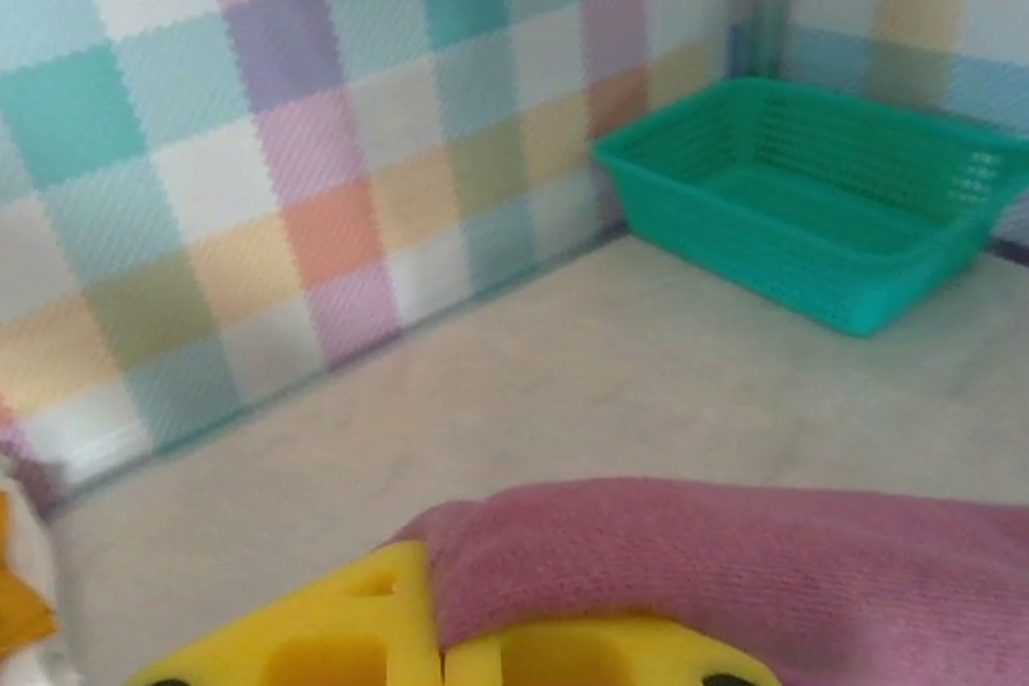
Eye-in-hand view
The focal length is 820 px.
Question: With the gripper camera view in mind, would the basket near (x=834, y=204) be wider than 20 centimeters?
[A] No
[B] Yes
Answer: B

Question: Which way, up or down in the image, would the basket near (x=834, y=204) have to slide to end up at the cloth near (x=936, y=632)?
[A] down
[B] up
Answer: A

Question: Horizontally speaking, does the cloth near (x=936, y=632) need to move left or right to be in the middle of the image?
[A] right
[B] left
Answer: B

